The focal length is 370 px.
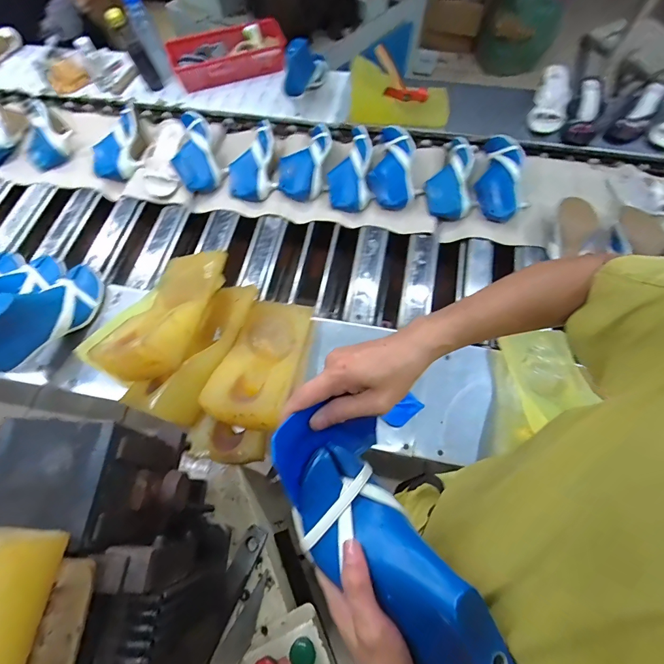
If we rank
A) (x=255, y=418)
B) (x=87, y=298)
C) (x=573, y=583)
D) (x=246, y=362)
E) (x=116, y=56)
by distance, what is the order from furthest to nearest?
(x=116, y=56) > (x=87, y=298) > (x=246, y=362) > (x=255, y=418) > (x=573, y=583)

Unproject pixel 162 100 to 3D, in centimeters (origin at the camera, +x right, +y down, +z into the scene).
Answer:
(-48.5, -66.2, 106.9)

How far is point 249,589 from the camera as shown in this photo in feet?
2.184

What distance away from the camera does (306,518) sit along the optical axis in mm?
338

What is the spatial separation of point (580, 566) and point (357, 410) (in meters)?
0.191

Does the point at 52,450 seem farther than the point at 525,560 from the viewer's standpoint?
Yes

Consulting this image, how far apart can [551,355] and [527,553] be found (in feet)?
1.647

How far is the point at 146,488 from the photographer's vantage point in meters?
0.444

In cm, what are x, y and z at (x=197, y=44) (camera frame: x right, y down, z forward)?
(-38.0, -80.9, 105.3)

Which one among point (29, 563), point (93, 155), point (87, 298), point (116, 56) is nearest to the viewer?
point (29, 563)

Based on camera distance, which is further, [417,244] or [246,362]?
[417,244]

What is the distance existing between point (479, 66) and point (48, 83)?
1.815m

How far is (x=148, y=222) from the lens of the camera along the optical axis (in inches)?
36.82

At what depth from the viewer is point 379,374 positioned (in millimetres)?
337

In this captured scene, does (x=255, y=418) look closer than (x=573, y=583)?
No

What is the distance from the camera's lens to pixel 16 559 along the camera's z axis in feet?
0.930

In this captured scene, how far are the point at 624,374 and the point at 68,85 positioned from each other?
145.1cm

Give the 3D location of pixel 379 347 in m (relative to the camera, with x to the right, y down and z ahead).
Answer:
(0.044, 0.014, 0.349)

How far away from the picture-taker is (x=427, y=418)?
74.7cm

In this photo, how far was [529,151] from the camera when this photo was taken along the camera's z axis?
1.035 metres

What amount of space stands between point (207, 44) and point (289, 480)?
1226 mm

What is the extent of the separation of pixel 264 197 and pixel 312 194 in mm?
125

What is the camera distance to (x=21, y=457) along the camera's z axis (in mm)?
384
